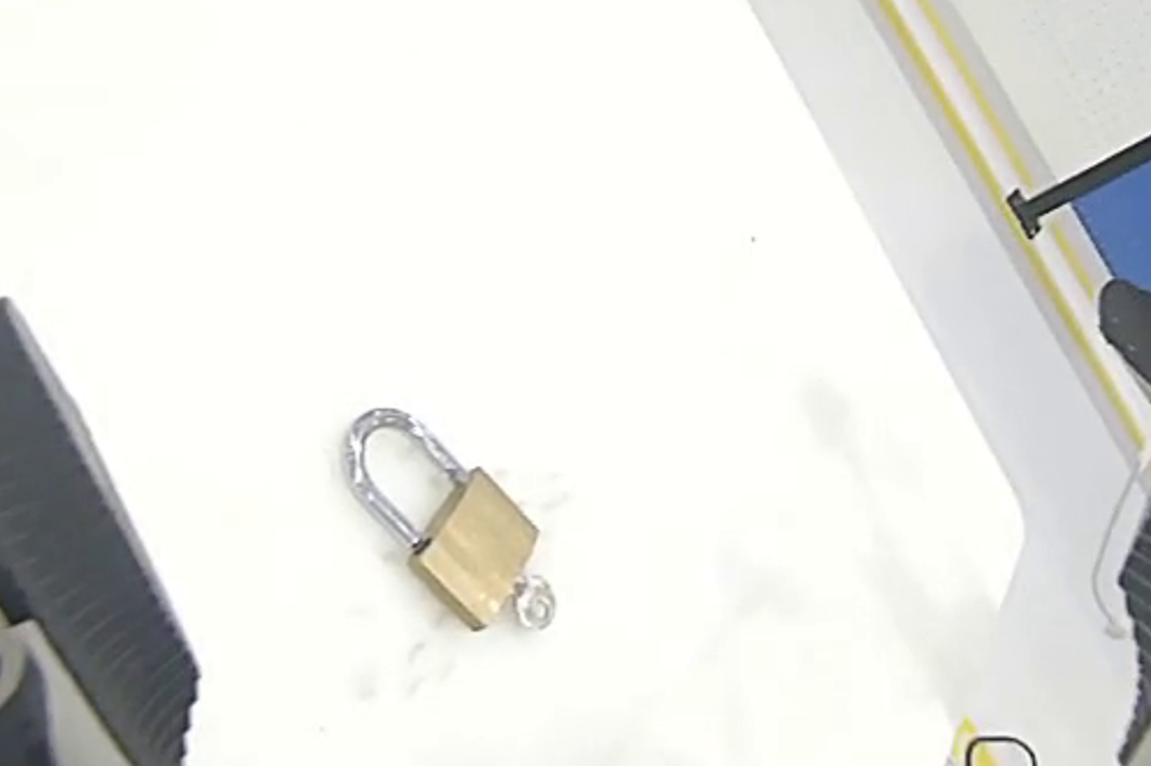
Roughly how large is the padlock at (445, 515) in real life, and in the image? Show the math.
Real size ≈ 9.6 cm
Edge pixels: (357, 419), (544, 623)
Size in pixels = √((544 − 357)² + (623 − 419)²) = 277 px
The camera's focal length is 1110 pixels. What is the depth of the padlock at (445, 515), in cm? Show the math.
Distance = focal length × real size / size in pixels = 1110 × 9.6 / 277 = 38.5 cm
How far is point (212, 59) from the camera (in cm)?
36.8
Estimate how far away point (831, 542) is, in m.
0.555
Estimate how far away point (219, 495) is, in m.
0.313
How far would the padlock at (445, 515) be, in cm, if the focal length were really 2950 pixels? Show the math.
Distance = focal length × real size / size in pixels = 2950 × 9.6 / 277 = 102.2 cm
